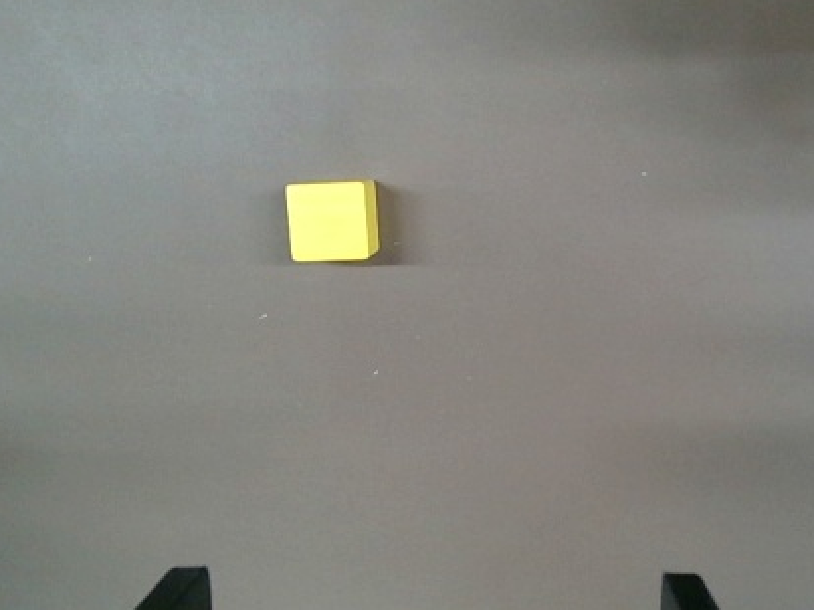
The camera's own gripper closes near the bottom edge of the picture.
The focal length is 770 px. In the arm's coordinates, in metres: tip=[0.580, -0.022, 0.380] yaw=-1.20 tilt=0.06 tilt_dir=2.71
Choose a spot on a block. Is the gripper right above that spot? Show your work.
Block: pixel (331, 220)
Where the gripper would land: (498, 312)
Error right in the image ≈ -0.103 m
Error up in the image ≈ 0.067 m
Image right, in the arm's axes = (cos(yaw), sin(yaw)) = (cos(-1.20), sin(-1.20)) = (0.362, -0.932)
Image up, in the arm's axes = (-sin(yaw), cos(yaw)) = (0.932, 0.362)
Move = error right × image right + error up × image up = -0.103 × (0.362, -0.932) + 0.067 × (0.932, 0.362) = (0.025, 0.120) m
New position = tip + move = (0.580, -0.022) + (0.025, 0.120) = (0.605, 0.098) m
Distance to move = √(0.025² + 0.120²) = 0.123 m
Lined up (within 0.02 m)? 0.123 ≥ 0.02, so no
